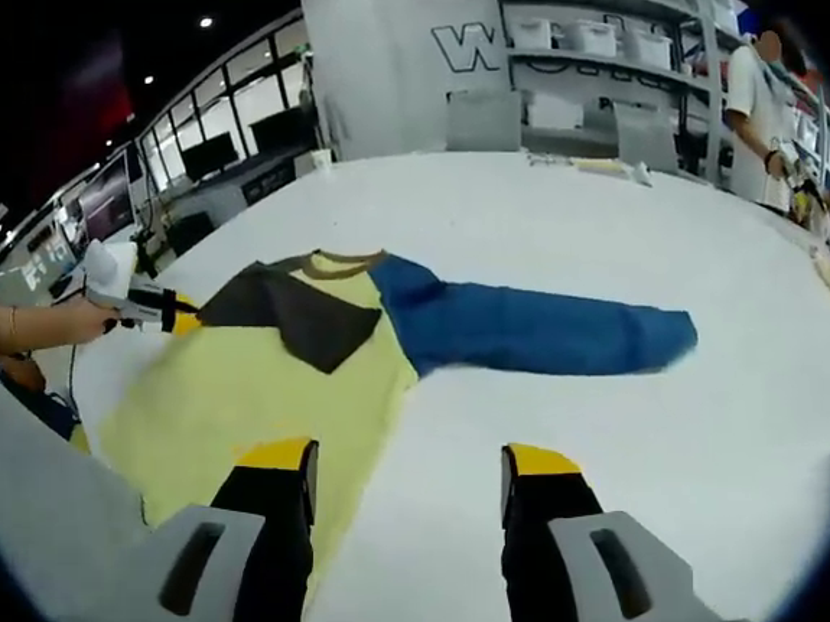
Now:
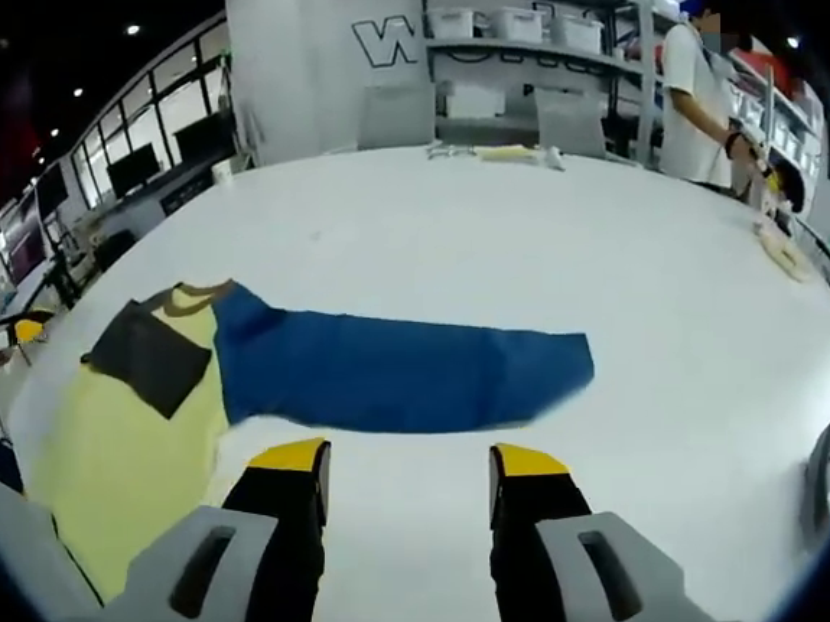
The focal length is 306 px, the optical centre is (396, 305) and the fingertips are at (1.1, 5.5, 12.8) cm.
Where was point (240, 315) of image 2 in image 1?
[406, 281]
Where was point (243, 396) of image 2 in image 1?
[425, 351]
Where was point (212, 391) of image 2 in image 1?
[389, 348]
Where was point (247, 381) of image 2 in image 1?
[426, 339]
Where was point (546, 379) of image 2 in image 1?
[667, 341]
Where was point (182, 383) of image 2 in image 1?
[346, 340]
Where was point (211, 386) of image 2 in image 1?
[385, 343]
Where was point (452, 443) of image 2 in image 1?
[615, 385]
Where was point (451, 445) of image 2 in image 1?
[614, 386]
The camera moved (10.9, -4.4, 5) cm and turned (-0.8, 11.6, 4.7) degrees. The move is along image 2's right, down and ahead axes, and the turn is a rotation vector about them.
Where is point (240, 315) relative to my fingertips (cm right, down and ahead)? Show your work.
Match in image 1: (406, 281)
Lens distortion: too large to triangulate
Depth ≈ 31.0 cm
Right of the camera ≈ -17.4 cm
Down from the camera ≈ 1.1 cm
From the fingertips = (right, down, depth) - fingertips = (-17.4, 1.1, 31.0) - (1.1, 5.5, 12.8) = (-18.5, -4.4, 18.2) cm
Is that point where the fingertips would close? no
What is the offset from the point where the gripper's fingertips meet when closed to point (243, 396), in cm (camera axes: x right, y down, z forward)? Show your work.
Match in image 1: (425, 351)
Lens distortion: too large to triangulate
Depth ≈ 23.5 cm
Right of the camera ≈ -13.4 cm
Down from the camera ≈ 7.9 cm
From the fingertips = (right, down, depth) - fingertips = (-13.4, 7.9, 23.5) - (1.1, 5.5, 12.8) = (-14.5, 2.4, 10.7) cm
Is that point where the fingertips would close? no
